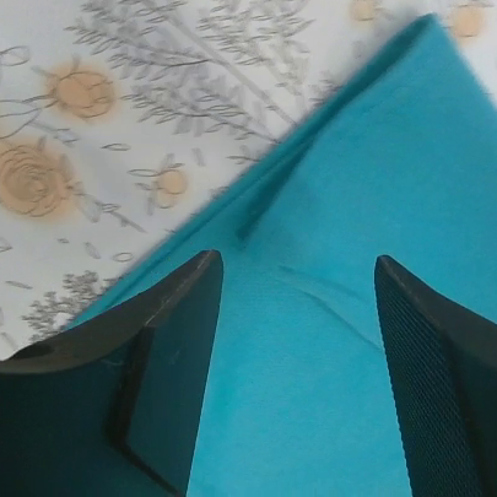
teleop check: sideways distance from claw to the teal cloth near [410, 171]?
right by 48 mm
How far away along the pointing direction is the teal cloth from the gripper fingertips?
59 mm
